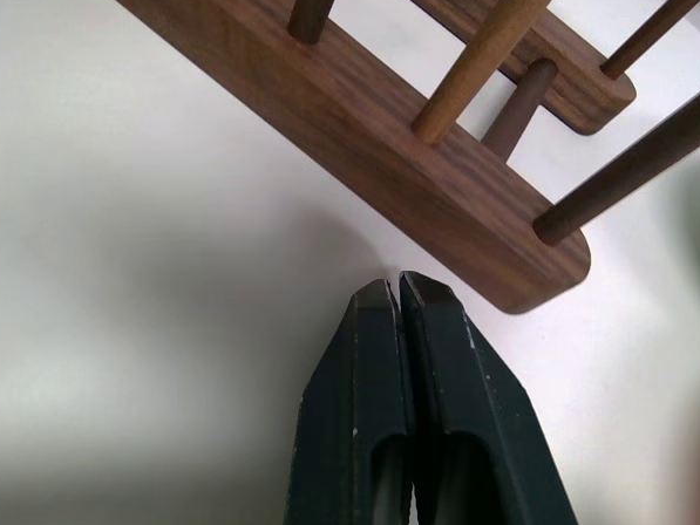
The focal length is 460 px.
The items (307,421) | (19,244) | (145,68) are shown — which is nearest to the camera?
(307,421)

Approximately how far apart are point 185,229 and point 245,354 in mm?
30

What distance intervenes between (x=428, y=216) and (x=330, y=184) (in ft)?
0.09

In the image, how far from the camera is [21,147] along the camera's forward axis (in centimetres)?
9.4

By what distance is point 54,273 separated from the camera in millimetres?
85

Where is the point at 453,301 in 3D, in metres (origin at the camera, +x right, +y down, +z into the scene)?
(0.017, 0.007, 0.078)

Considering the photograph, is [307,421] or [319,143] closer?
[307,421]

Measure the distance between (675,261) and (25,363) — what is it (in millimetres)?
201

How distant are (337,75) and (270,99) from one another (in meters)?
0.02

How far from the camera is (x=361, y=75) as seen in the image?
0.371 ft

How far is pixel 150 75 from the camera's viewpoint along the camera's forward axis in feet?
0.38

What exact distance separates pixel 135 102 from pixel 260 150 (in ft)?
0.10

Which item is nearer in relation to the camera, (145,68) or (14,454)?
(14,454)

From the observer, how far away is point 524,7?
0.08 metres

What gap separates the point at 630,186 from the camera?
95mm

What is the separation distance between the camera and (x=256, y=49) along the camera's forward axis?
4.30 inches

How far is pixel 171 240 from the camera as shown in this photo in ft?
0.32

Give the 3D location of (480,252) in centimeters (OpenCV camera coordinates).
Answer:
(3.2, -0.2, 11.4)

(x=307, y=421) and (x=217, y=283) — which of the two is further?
(x=217, y=283)

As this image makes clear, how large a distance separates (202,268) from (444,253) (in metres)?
0.06

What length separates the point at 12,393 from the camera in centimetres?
7.4

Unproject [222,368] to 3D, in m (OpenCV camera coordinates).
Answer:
(-0.024, 0.020, 0.088)

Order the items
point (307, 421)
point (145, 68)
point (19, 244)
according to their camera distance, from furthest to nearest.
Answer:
point (145, 68) > point (19, 244) > point (307, 421)
